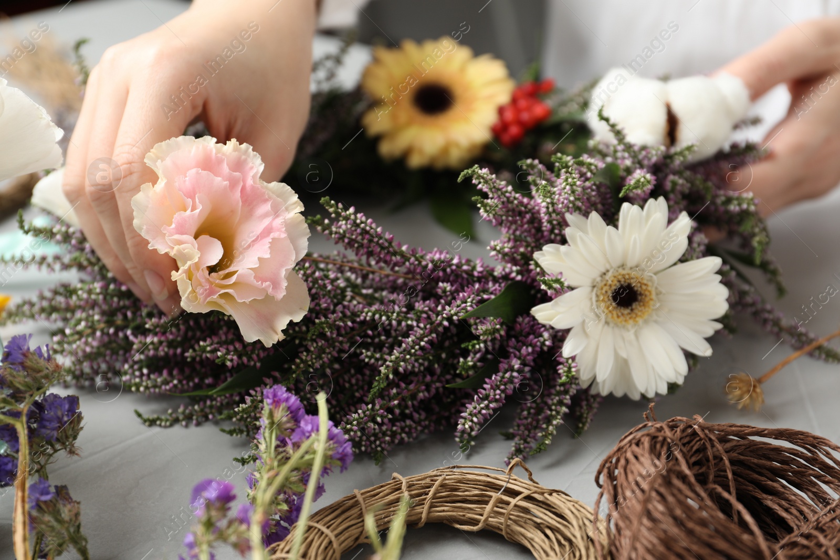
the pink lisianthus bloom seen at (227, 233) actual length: 0.078m
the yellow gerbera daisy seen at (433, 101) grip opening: 0.078m
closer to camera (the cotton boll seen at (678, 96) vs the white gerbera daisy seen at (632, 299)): the white gerbera daisy
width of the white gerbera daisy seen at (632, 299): 0.076m
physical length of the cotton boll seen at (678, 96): 0.076m
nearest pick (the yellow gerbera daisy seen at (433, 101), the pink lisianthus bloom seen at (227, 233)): the pink lisianthus bloom
